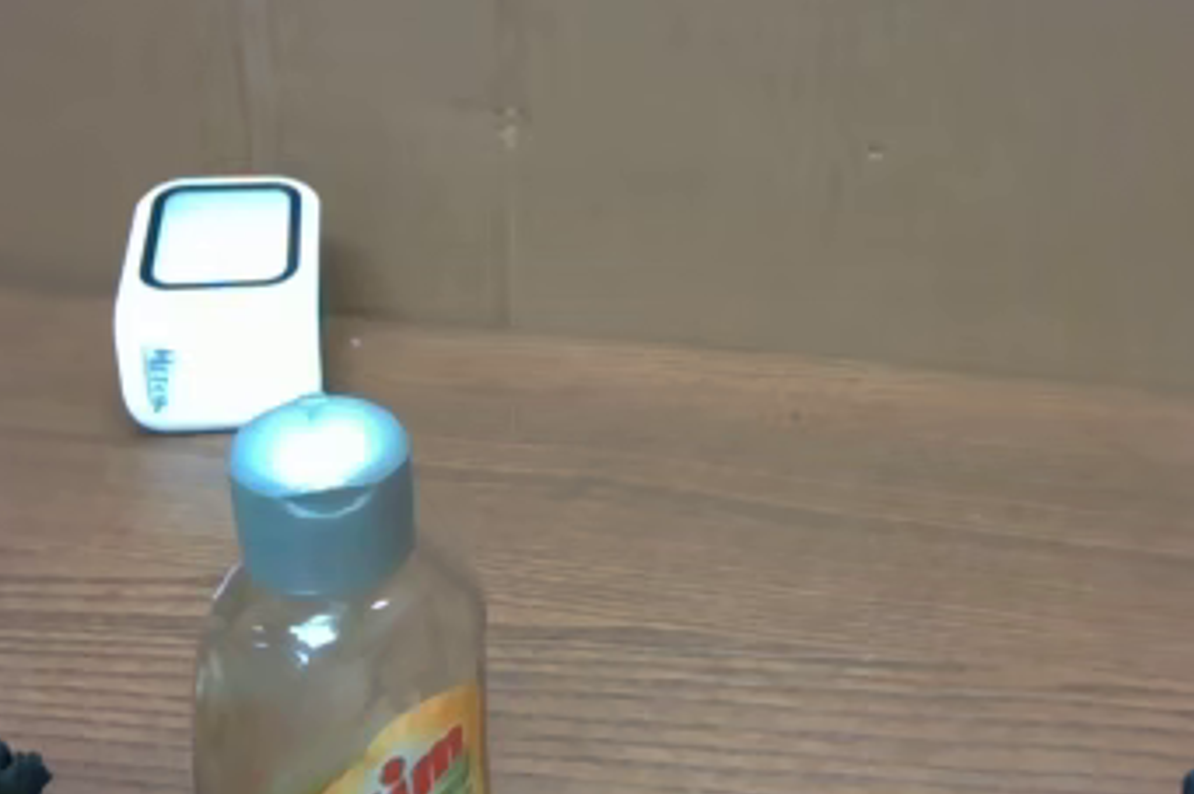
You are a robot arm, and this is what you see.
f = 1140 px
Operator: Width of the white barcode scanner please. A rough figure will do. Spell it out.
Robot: Eighty-eight millimetres
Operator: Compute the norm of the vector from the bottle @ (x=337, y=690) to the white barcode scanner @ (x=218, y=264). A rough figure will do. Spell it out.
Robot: Three hundred eighty-three millimetres
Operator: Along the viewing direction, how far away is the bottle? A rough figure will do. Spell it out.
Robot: One hundred ninety-eight millimetres
